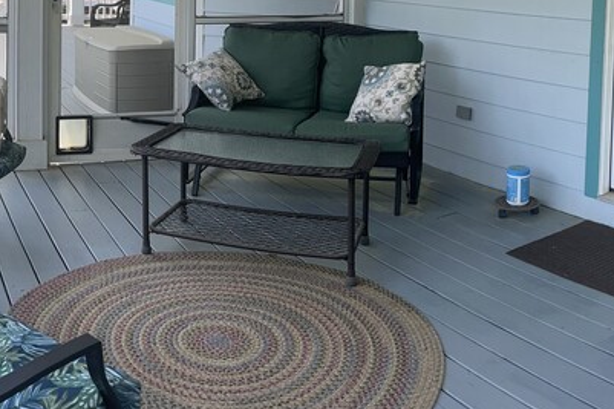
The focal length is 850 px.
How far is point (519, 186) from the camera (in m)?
4.355
